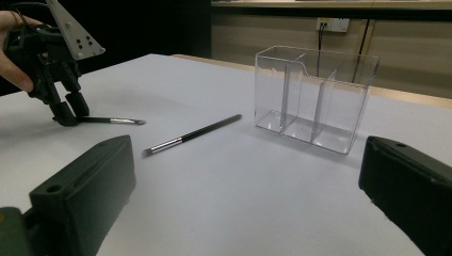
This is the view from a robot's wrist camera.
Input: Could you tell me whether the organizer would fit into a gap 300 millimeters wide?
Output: Yes.
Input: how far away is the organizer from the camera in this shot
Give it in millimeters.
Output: Close to 252 millimeters.
